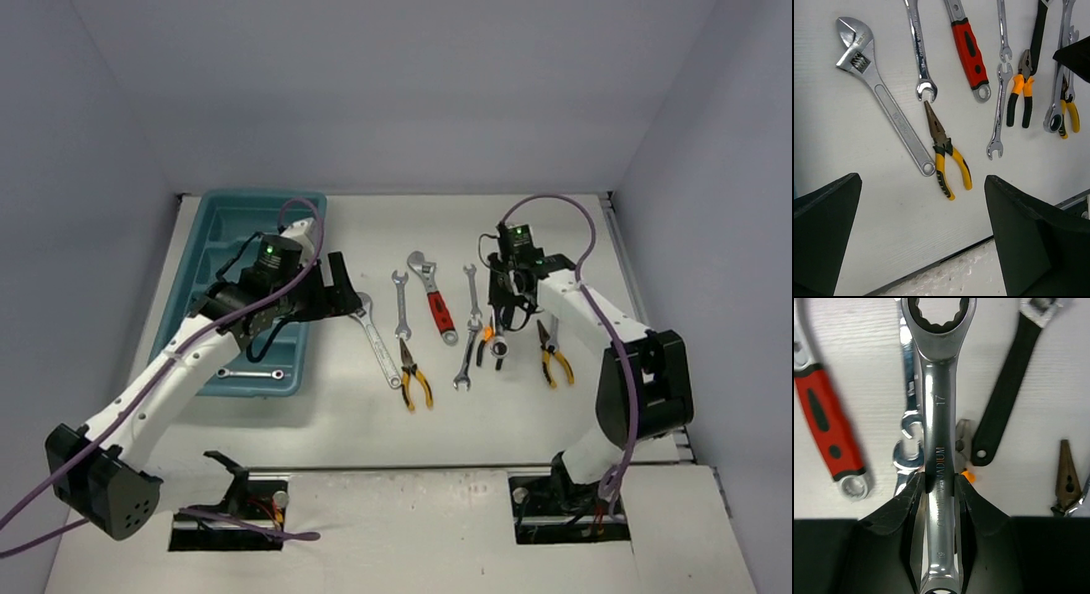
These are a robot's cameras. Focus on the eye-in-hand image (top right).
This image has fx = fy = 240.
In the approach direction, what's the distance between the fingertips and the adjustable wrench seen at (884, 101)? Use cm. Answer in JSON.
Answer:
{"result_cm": 17.9}
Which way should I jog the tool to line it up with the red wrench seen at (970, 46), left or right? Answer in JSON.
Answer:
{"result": "right"}
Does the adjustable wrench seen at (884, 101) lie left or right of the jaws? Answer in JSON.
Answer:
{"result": "left"}
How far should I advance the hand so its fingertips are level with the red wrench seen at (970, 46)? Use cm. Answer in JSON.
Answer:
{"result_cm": 27.9}
